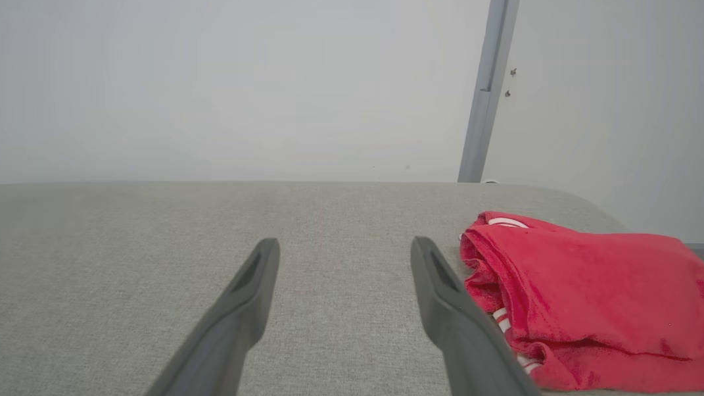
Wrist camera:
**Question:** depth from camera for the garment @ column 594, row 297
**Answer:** about 22.6 centimeters

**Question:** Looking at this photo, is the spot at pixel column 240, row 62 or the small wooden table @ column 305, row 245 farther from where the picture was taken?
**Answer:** This image doesn't seem to have a small wooden table in it.

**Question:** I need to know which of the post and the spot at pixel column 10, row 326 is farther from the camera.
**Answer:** the post

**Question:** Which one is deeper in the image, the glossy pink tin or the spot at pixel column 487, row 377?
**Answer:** I can't see the glossy pink tin here.

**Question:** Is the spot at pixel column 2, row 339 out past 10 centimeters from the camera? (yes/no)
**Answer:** yes

